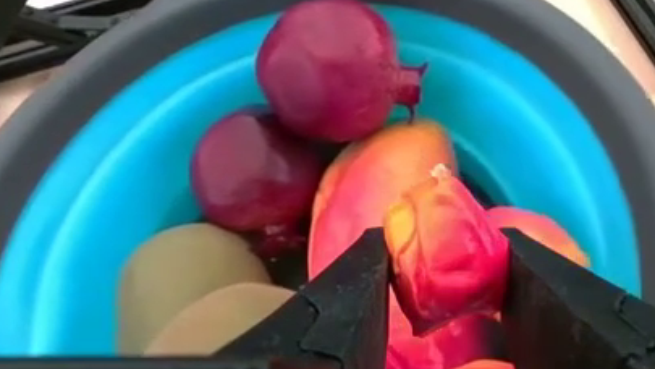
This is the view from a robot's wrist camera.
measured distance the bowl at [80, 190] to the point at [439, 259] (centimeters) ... 14
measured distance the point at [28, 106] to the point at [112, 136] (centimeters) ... 3
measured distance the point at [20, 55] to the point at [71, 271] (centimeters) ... 46
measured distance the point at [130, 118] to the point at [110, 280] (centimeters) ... 6
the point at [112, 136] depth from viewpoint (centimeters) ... 19
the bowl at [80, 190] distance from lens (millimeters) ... 185
